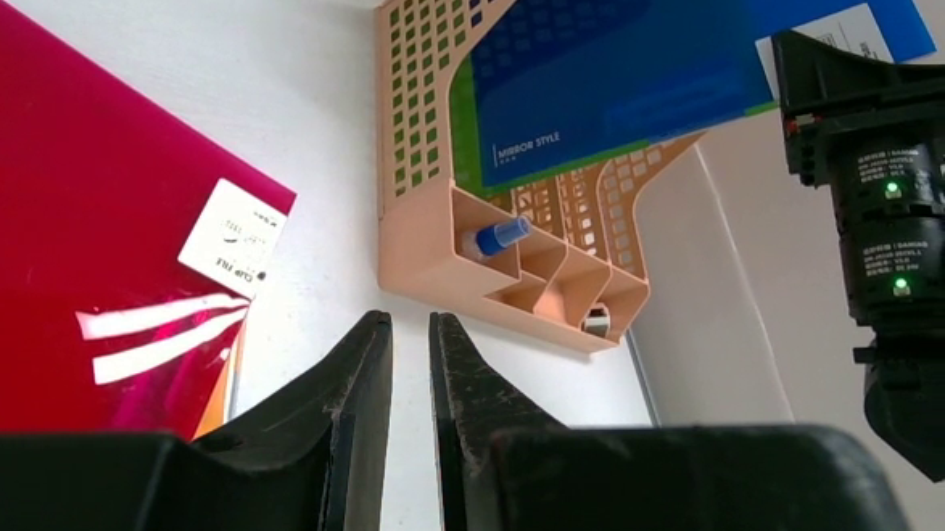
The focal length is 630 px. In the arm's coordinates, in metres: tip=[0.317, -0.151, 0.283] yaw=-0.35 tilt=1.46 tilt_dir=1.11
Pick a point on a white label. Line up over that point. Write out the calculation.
White label: pixel (234, 235)
Spot straight below the gripper: (54, 479)
Error right in the image ~ 0.057 m
Error up in the image ~ 0.154 m
Image right, in the arm's axes = (cos(yaw), sin(yaw)) = (cos(-0.35), sin(-0.35)) = (0.939, -0.343)
Image up, in the arm's axes = (-sin(yaw), cos(yaw)) = (0.343, 0.939)
Move = error right * image right + error up * image up = 0.057 * (0.939, -0.343) + 0.154 * (0.343, 0.939) = (0.106, 0.125) m
Goal = tip + move = (0.317, -0.151) + (0.106, 0.125) = (0.423, -0.026) m
Length of the move = sqrt(0.106**2 + 0.125**2) = 0.164 m
Lined up before moving (within 0.02 m)? 0.164 >= 0.02, so no
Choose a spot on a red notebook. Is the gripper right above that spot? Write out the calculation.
Red notebook: pixel (95, 240)
Spot straight below the gripper: (54, 479)
Error right in the image ~ -0.020 m (measured in the arm's xy plane; from this camera angle, the point appears right of the landing spot)
Error up in the image ~ 0.122 m
Image right, in the arm's axes = (cos(yaw), sin(yaw)) = (cos(-0.35), sin(-0.35)) = (0.939, -0.343)
Image up, in the arm's axes = (-sin(yaw), cos(yaw)) = (0.343, 0.939)
Move = error right * image right + error up * image up = -0.020 * (0.939, -0.343) + 0.122 * (0.343, 0.939) = (0.023, 0.121) m
Goal = tip + move = (0.317, -0.151) + (0.023, 0.121) = (0.340, -0.030) m
Length of the move = sqrt(0.023**2 + 0.121**2) = 0.123 m
Lined up (within 0.02 m)? 0.123 >= 0.02, so no
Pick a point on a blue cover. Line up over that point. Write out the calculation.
Blue cover: pixel (628, 47)
Spot straight below the gripper: (54, 479)
Error right in the image ~ 0.260 m
Error up in the image ~ 0.326 m
Image right, in the arm's axes = (cos(yaw), sin(yaw)) = (cos(-0.35), sin(-0.35)) = (0.939, -0.343)
Image up, in the arm's axes = (-sin(yaw), cos(yaw)) = (0.343, 0.939)
Move = error right * image right + error up * image up = 0.260 * (0.939, -0.343) + 0.326 * (0.343, 0.939) = (0.356, 0.217) m
Goal = tip + move = (0.317, -0.151) + (0.356, 0.217) = (0.673, 0.066) m
Length of the move = sqrt(0.356**2 + 0.217**2) = 0.417 m
Lined up before moving (within 0.02 m)? 0.417 >= 0.02, so no
